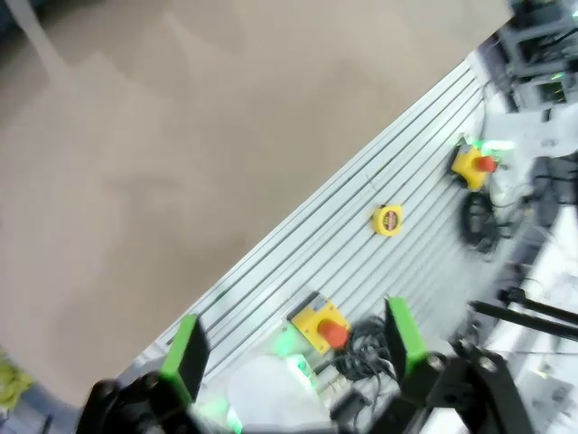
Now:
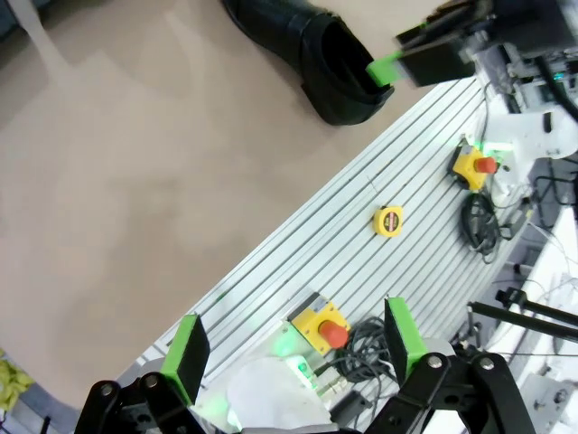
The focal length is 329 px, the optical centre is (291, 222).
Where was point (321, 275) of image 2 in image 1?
[321, 274]
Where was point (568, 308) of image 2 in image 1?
[567, 307]
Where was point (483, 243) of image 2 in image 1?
[482, 242]
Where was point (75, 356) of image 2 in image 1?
[75, 355]
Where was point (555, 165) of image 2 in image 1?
[554, 164]
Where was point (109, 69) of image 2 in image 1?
[109, 68]
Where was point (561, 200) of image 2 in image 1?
[559, 199]
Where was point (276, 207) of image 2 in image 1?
[276, 206]
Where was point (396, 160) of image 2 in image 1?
[396, 159]
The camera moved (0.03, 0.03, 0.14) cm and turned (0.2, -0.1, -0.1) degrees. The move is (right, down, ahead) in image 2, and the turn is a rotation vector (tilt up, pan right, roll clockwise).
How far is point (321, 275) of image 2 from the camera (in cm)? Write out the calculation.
Same point in image 1: (321, 274)
Lens distortion: small
With the camera's turn undone = (321, 274) rotated by (-0.2, 0.1, 0.1) degrees = (322, 275)
Parallax in x = 322 - 321 = 1 px, too small to triangulate
Depth: about 59.4 cm
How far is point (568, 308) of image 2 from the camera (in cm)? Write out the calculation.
Same point in image 1: (567, 307)
Lens distortion: too large to triangulate
Depth: about 88.6 cm
